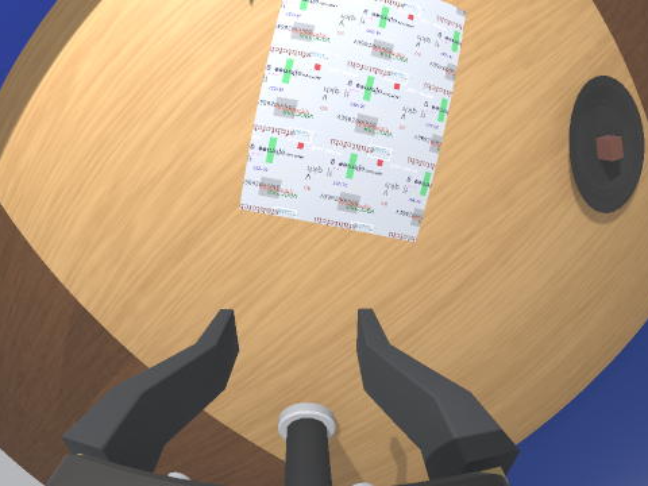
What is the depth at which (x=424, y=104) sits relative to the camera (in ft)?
1.097

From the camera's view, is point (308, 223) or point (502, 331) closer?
point (308, 223)

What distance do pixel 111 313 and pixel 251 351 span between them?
21.2cm

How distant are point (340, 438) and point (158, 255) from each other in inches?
16.04

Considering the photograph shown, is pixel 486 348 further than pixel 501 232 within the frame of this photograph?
Yes

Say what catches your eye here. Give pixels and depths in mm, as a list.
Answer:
- plate (598, 120): 341 mm
- cube (609, 147): 327 mm

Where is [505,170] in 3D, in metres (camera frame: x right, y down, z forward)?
(0.229, -0.091, 0.363)

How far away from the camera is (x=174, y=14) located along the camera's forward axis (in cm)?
28.3

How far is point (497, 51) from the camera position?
31.6cm

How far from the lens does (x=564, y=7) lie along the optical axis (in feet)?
0.954

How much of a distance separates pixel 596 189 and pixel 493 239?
20.2cm

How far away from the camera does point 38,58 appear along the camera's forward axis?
0.894ft

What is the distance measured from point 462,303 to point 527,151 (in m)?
0.221

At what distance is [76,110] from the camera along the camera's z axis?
30.4cm

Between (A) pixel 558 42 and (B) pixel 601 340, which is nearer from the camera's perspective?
(A) pixel 558 42

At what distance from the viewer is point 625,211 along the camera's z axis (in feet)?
1.288

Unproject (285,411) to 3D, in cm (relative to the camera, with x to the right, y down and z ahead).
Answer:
(-5.8, 25.5, 45.0)

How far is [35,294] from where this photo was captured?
127.4cm
